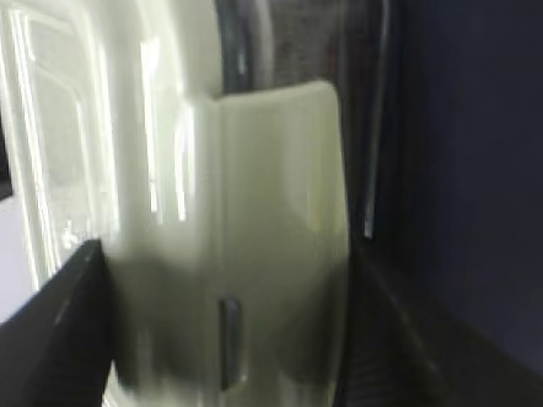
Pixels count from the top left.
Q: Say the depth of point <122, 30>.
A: 3.5 in
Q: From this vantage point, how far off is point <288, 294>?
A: 3.8 in
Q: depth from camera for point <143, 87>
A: 3.5 in
